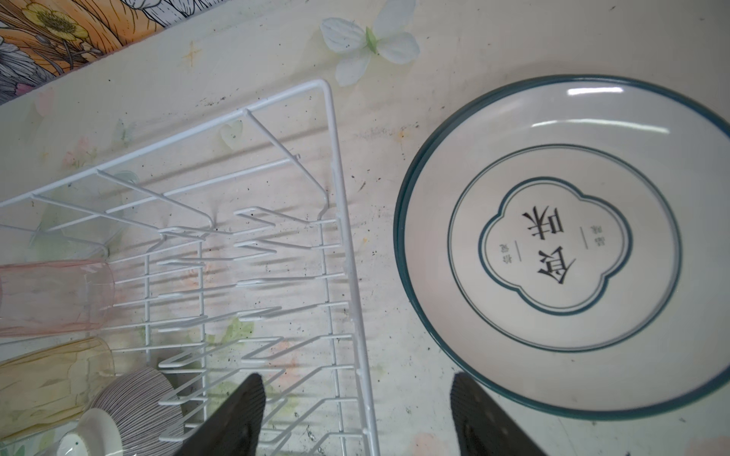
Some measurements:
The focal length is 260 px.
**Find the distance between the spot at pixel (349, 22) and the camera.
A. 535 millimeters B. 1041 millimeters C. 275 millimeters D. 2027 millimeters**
C

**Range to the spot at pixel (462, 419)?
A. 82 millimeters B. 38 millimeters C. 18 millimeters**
A

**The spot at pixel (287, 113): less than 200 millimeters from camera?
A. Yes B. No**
B

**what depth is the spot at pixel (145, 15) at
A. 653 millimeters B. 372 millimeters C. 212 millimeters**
B

